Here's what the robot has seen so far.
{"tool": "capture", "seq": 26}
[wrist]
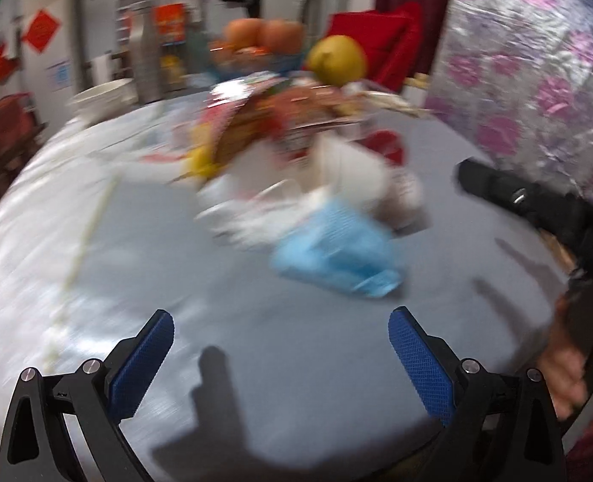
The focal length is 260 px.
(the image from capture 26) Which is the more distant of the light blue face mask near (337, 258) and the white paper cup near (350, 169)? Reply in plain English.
The white paper cup, by depth.
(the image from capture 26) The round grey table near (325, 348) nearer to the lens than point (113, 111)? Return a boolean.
true
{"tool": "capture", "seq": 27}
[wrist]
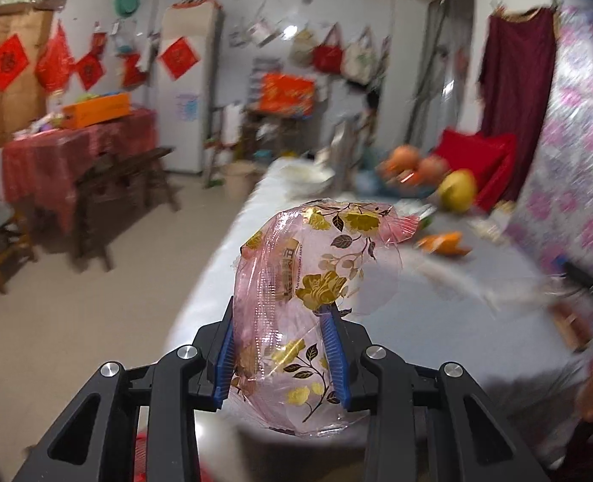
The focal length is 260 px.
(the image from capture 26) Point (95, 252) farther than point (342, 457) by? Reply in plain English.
That's about 6.0 cm.
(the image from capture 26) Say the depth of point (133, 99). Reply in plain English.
It's roughly 37.6 cm from the lens.
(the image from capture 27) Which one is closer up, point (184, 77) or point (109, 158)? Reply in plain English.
point (109, 158)
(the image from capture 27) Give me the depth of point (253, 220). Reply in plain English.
Estimated at 49.2 cm.
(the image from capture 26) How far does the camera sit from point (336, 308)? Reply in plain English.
Its depth is about 15.3 cm.
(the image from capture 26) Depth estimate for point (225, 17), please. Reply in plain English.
Roughly 158.6 cm.
